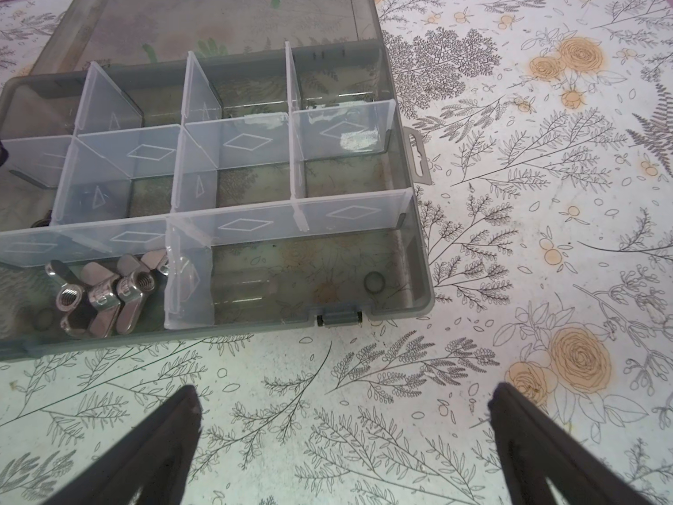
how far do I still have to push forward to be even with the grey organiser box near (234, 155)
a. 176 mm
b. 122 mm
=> a
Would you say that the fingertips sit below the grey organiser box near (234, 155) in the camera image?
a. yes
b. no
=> a
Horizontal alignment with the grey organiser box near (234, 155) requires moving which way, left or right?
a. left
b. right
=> a
